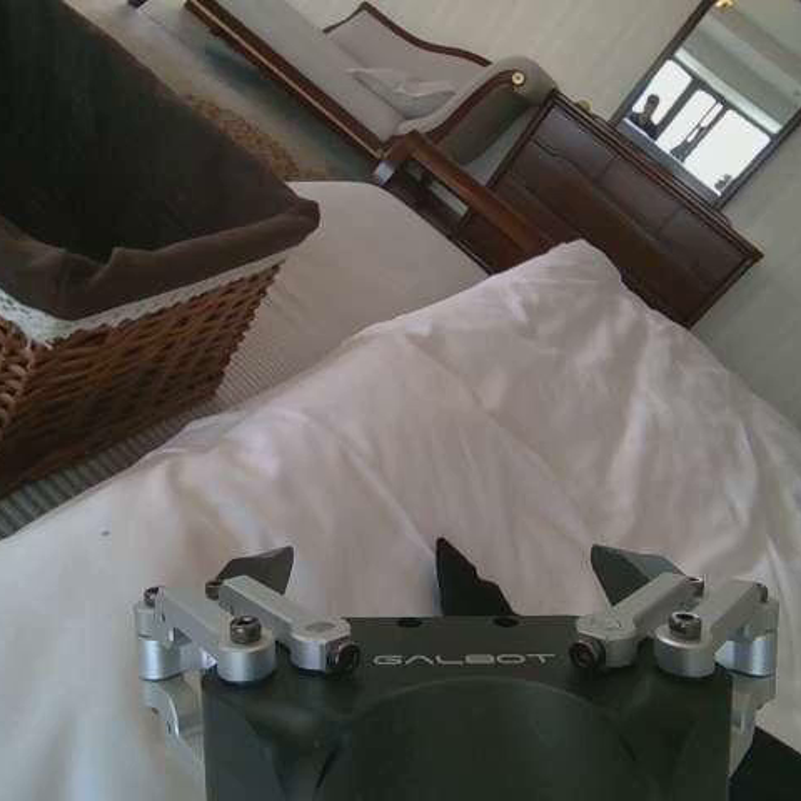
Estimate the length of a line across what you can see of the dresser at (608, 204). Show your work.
Actual size ≈ 112.4 cm
Edges: (521, 136), (721, 293)
Size in the image = sqrt((721 - 521)^2 + (293 - 136)^2) = 254 px
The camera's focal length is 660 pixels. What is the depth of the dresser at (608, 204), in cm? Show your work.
Distance = focal length * actual size / size in the image = 660 * 112.4 / 254 = 292.1 cm
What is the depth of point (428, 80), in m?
2.898
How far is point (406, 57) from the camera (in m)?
3.306
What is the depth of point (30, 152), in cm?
62.3
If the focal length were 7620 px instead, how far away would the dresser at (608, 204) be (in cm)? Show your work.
Distance = focal length * actual size / size in the image = 7620 * 112.4 / 254 = 3372.0 cm
